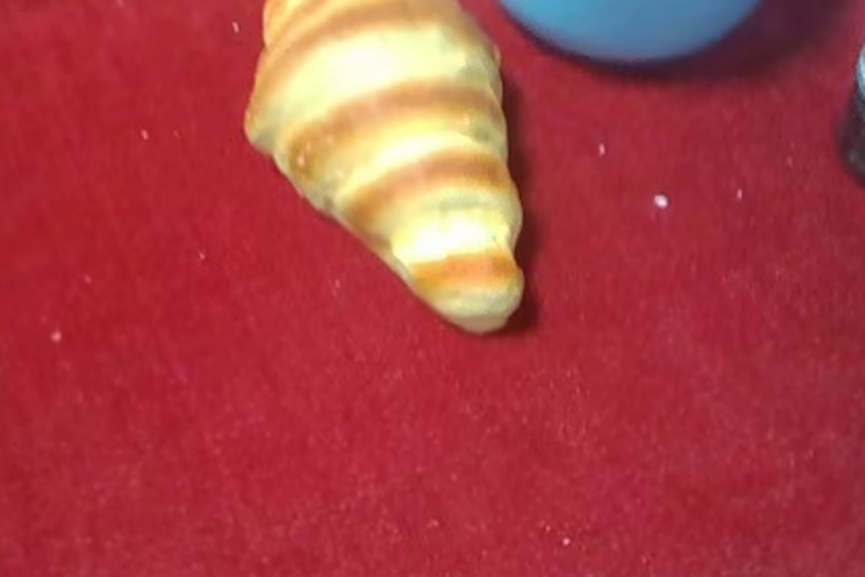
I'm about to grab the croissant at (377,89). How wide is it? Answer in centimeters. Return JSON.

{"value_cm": 7.2}

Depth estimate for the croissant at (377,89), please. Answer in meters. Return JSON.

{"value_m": 0.358}

